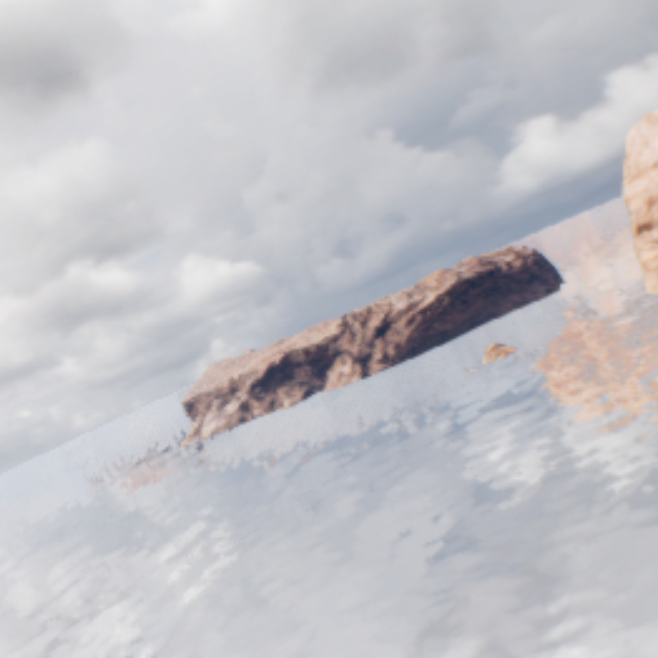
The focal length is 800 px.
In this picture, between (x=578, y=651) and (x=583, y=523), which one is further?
(x=583, y=523)

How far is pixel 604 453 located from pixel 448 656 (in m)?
33.4

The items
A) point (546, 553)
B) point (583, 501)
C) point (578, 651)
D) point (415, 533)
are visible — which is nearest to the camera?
point (578, 651)

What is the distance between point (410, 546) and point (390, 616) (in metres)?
13.5

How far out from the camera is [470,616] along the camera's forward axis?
58621 mm

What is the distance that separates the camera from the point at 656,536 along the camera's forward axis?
199ft

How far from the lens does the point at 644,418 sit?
8688cm

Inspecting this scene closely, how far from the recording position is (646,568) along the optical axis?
56.7 m

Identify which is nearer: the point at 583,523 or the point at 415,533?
the point at 583,523

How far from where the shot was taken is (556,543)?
215 ft

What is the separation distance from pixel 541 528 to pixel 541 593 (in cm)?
1138

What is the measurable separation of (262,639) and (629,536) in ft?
95.9

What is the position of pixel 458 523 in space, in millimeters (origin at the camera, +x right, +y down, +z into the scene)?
(10822, 18306, 77262)

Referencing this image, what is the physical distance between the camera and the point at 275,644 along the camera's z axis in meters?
65.6

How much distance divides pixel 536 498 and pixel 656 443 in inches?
462

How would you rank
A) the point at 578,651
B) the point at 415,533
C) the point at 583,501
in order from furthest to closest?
the point at 415,533 > the point at 583,501 > the point at 578,651

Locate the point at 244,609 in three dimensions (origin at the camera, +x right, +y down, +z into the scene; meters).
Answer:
(-8.62, 27.22, 75.95)

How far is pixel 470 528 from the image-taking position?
74.9m

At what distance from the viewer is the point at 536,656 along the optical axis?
50.7 m

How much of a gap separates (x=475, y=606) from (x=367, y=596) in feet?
37.6

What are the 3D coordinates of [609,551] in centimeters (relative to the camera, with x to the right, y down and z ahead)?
(1853, 1593, 6110)

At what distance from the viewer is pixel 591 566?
196 feet
